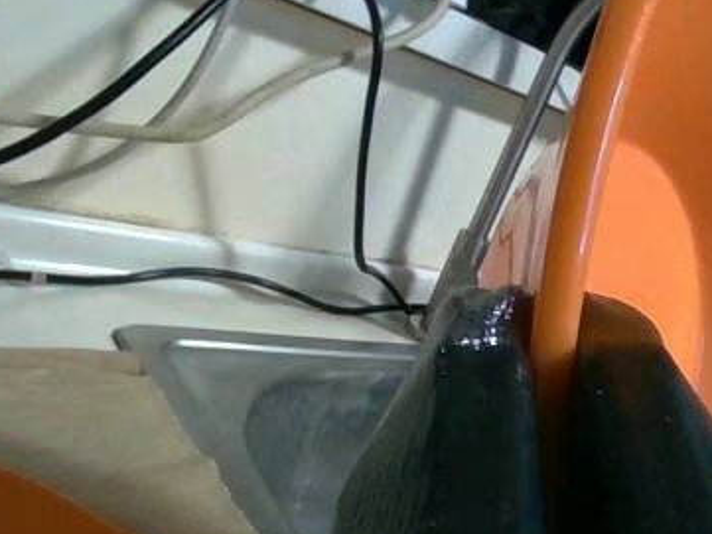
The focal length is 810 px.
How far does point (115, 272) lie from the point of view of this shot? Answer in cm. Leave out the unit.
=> 51.1
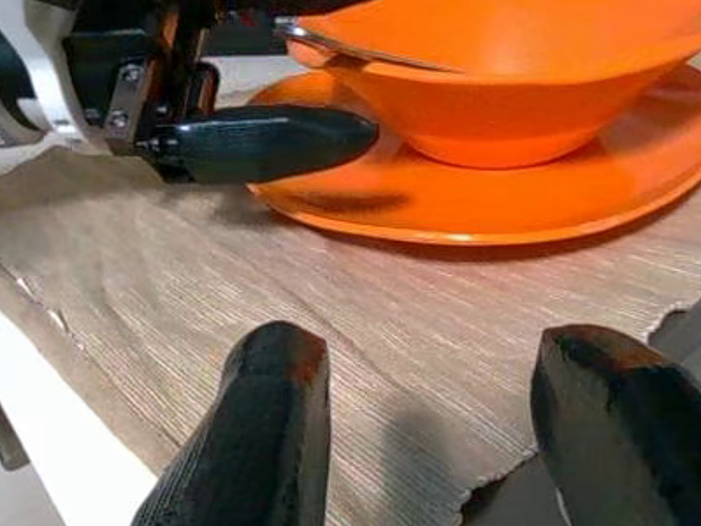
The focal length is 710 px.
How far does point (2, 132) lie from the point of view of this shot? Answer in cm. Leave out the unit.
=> 28.2
